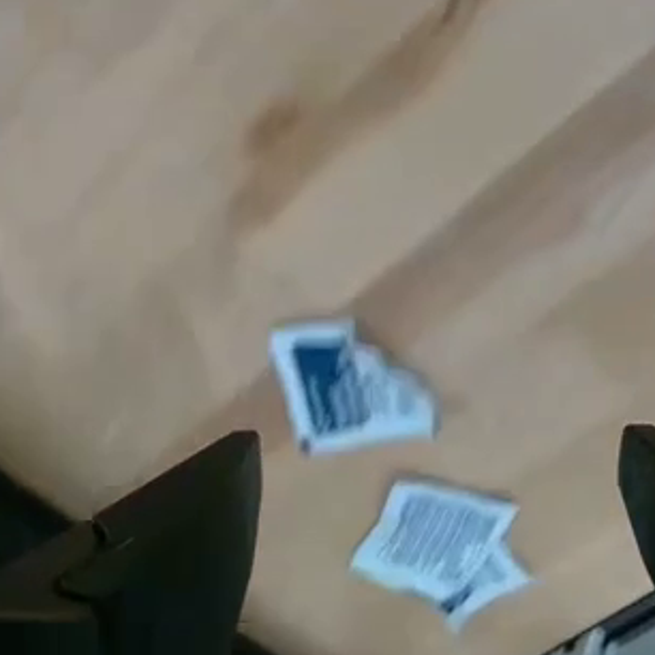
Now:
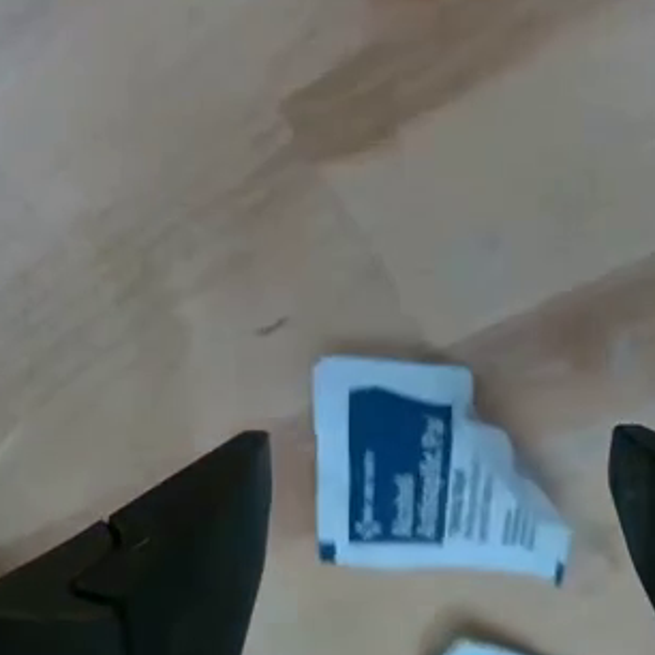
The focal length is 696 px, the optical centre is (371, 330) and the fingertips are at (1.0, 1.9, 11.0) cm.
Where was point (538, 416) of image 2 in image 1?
[395, 335]
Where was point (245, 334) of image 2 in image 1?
[228, 329]
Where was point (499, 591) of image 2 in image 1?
[408, 449]
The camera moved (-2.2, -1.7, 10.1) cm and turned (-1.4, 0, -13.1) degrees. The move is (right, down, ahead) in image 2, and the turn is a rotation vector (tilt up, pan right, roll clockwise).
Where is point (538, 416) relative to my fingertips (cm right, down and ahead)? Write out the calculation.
In image 1: (395, 335)
Lens distortion: small
Corrected for the turn = (395, 335) rotated by (1.4, 0, 13.1) degrees = (395, 323)
Shift in x = 395 - 538 = -143 px
Pixels from centre = 395 - 371 = 24 px
Depth = (focal length * move right - pixels from centre * move ahead) / shift = (696 * (-2.2) - 24 * 10.1) / (-143) = (-1531.2 - 242.4) / (-143) = -1773.6 / (-143) = 12.4 cm
Right of the camera = (x - centre x) * depth / focal length = (538 - 371) * 12.4 / 696 = 3.0 cm
Down from the camera = (y - centre y) * depth / focal length = (416 - 330) * 12.4 / 696 = 1.5 cm
From the fingertips = (right, down, depth) - fingertips = (3.0, 1.5, 12.4) - (1.0, 1.9, 11.0) = (2.0, -0.4, 1.4) cm
Between the fingers? maybe
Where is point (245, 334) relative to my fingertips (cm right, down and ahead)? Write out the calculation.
In image 1: (228, 329)
Lens distortion: small
Corrected for the turn = (228, 329) rotated by (1.4, 0, 13.1) degrees = (234, 280)
Shift in y = 280 - 334 = -54 px
Pixels from centre = 280 - 330 = -50 px
Depth = (focal length * move down - pixels from centre * move ahead) / shift = (696 * (-1.7) - (-50) * 10.1) / (-54) = (-1183.2 - (-505)) / (-54) = -678.2 / (-54) = 12.6 cm
Right of the camera = (x - centre x) * depth / focal length = (245 - 371) * 12.6 / 696 = -2.3 cm
Down from the camera = (y - centre y) * depth / focal length = (334 - 330) * 12.6 / 696 = 0.1 cm
From the fingertips = (right, down, depth) - fingertips = (-2.3, 0.1, 12.6) - (1.0, 1.9, 11.0) = (-3.3, -1.8, 1.6) cm
Between the fingers? no
